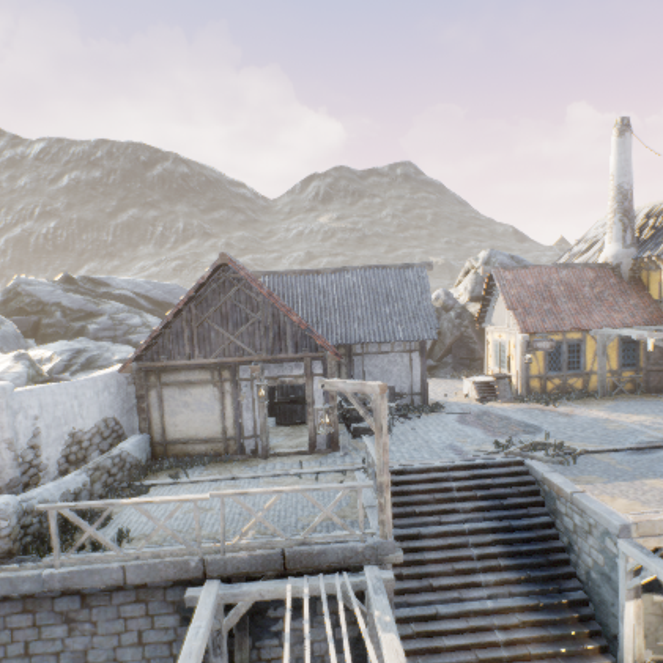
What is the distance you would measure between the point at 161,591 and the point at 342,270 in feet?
49.8

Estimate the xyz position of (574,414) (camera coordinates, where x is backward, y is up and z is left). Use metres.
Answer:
(-18.30, -3.14, -8.98)

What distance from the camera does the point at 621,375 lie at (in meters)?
21.6

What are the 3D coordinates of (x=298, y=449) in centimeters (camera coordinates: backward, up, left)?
(-1525, -367, 100)

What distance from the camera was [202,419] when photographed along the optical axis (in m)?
15.0

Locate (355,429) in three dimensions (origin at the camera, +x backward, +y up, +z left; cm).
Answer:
(-1655, -330, -80)

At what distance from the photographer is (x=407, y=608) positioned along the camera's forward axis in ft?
34.7

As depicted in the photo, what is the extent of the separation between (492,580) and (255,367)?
7.67 meters

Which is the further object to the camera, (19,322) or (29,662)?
(19,322)

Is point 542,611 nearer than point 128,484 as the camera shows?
Yes

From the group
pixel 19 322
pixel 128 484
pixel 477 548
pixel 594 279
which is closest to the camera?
pixel 477 548

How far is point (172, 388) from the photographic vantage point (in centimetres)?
1486

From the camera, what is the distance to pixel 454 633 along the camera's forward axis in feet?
33.3

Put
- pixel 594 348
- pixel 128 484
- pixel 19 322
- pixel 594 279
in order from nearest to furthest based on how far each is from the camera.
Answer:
pixel 128 484
pixel 594 348
pixel 594 279
pixel 19 322

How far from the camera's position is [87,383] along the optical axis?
1291 centimetres

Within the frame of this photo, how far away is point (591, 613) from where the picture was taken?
1032 cm

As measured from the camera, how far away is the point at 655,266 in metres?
21.9

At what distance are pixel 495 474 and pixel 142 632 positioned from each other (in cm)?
906

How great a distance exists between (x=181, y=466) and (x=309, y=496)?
660 cm

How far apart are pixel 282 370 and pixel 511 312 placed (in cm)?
1138

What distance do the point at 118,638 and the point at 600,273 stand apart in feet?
75.7

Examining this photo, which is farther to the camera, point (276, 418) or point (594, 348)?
point (594, 348)

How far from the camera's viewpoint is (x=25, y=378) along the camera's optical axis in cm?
1559
